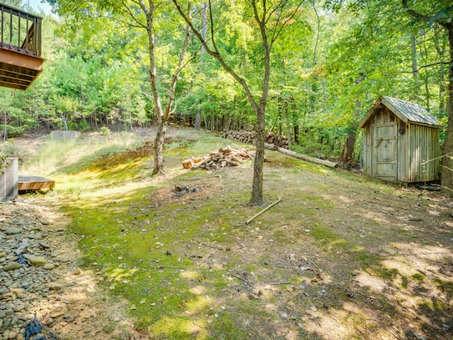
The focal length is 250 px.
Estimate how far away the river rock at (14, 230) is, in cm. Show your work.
Edges: (4, 232), (21, 230)
Physical size ≈ 31.3 cm
Size in the image = sqrt((21 - 4)^2 + (232 - 230)^2) = 17 px
Depth = focal length * physical size / size in the image = 250 * 31.3 / 17 = 460.3 cm
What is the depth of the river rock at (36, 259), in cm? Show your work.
Edges: (24, 258), (46, 261)
Physical size ≈ 31.9 cm
Size in the image = sqrt((46 - 24)^2 + (261 - 258)^2) = 22 px
Depth = focal length * physical size / size in the image = 250 * 31.9 / 22 = 362.5 cm
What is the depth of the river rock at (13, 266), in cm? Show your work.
Edges: (2, 268), (20, 263)
Physical size ≈ 25.5 cm
Size in the image = sqrt((20 - 2)^2 + (268 - 263)^2) = 19 px
Depth = focal length * physical size / size in the image = 250 * 25.5 / 19 = 335.5 cm
